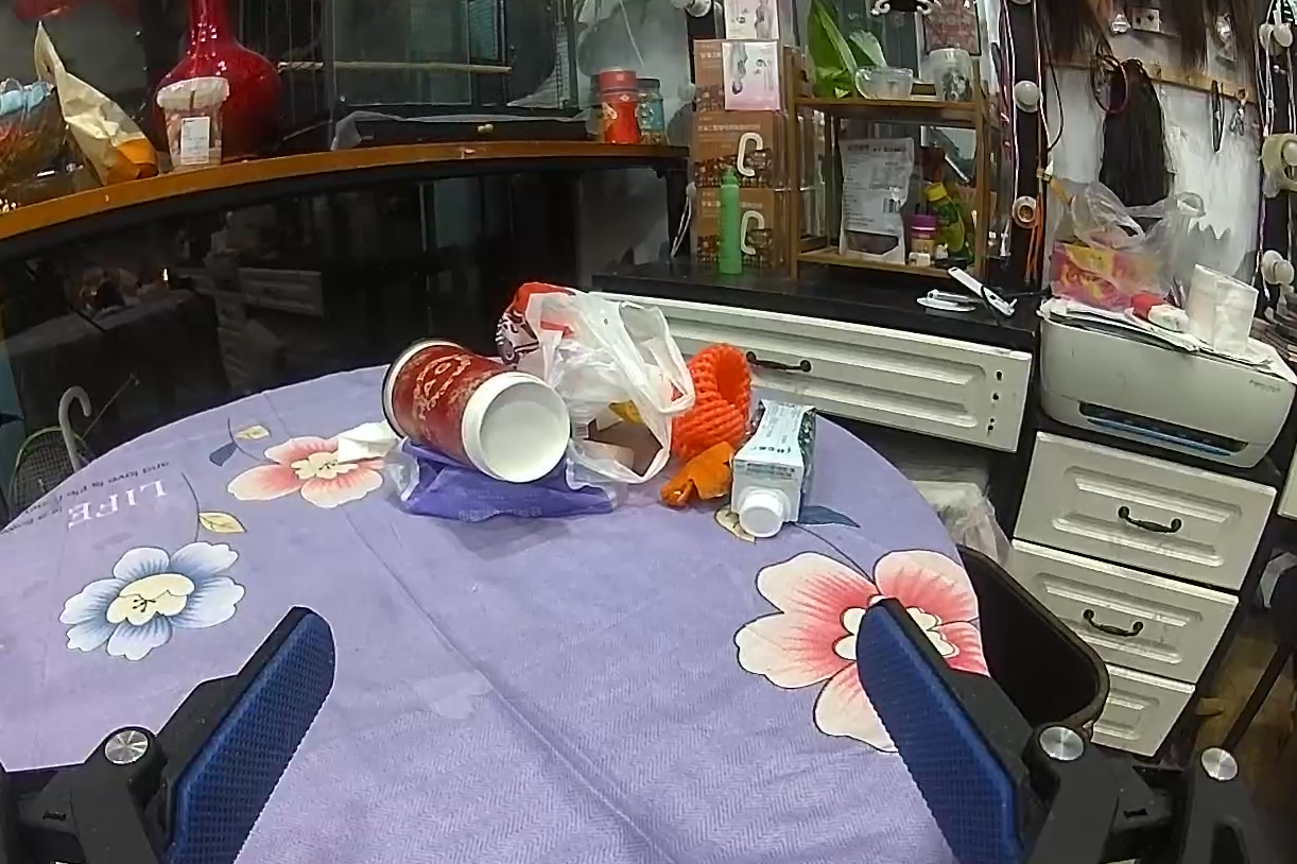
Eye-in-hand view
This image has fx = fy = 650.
<question>Going by the picture, should the red paper cup be shifted left or right to make it less off-centre?</question>
<answer>right</answer>
<question>Cutting a strip off one side of this photo to lose the printer but keep the red paper cup, which side should I cut, right or left?</question>
<answer>right</answer>
<question>Sweeping a vertical line from the image's left edge toward its right, would it reach the printer before the purple tissue packet at (436, 484)?</question>
<answer>no</answer>
<question>Is it correct to say that the purple tissue packet at (436, 484) sits farther from the camera than the printer?</question>
<answer>no</answer>
